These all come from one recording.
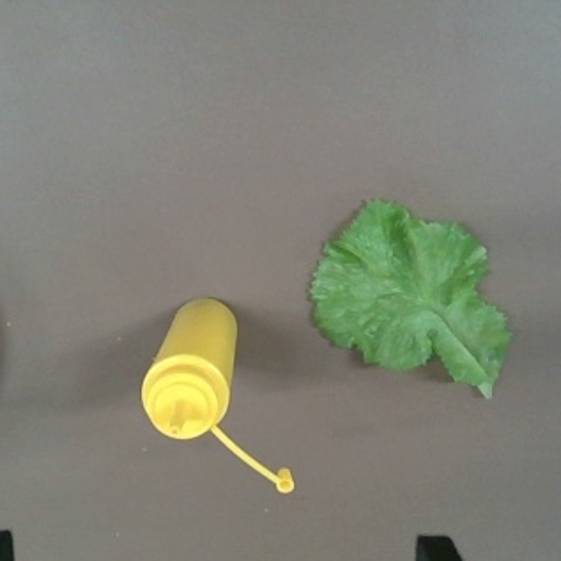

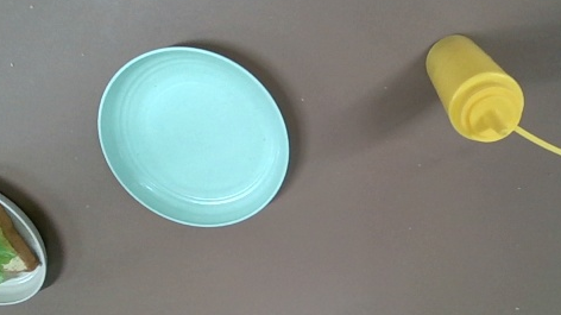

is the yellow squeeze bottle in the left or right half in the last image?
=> Right
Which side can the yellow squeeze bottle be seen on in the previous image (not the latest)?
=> Left
